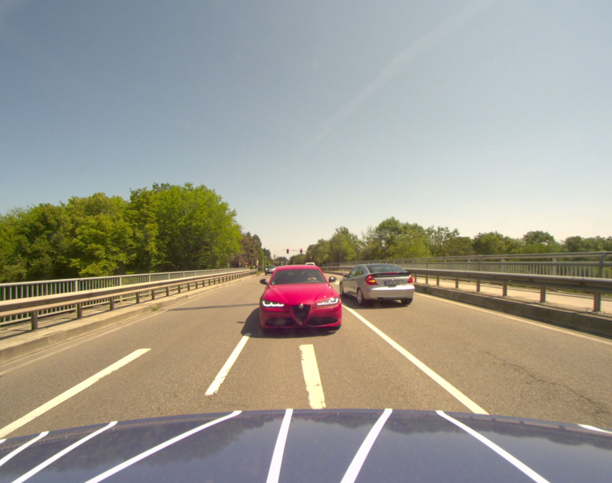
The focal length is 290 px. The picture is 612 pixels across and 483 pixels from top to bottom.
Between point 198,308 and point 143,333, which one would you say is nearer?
point 143,333

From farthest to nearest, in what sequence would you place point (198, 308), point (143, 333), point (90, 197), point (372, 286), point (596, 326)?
1. point (90, 197)
2. point (198, 308)
3. point (372, 286)
4. point (143, 333)
5. point (596, 326)

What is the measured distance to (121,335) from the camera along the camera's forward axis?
6858 millimetres

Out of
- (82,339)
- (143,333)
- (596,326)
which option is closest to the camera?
(596,326)

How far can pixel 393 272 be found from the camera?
8.29 meters

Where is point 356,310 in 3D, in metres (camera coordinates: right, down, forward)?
(1.61, 2.25, 9.43)

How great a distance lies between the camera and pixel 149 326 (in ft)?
25.7

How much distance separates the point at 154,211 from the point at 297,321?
1525 inches

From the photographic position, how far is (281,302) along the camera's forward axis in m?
6.22

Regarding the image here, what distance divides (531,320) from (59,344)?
34.9 ft

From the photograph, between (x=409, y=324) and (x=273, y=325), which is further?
(x=409, y=324)

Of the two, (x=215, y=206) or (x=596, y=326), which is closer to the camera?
(x=596, y=326)

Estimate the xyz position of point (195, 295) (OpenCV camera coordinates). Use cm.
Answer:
(-551, 267, 1410)

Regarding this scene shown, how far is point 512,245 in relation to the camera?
60510mm

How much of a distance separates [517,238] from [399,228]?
2822 centimetres

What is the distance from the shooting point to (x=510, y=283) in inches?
336

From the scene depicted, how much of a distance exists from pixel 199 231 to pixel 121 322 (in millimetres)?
40337

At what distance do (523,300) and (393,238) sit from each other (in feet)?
136

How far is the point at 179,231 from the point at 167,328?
3778cm

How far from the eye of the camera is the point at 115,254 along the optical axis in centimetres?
3306

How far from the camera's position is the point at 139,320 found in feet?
28.6

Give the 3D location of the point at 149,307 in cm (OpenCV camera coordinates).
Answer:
(-559, 235, 994)

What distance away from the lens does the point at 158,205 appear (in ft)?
128
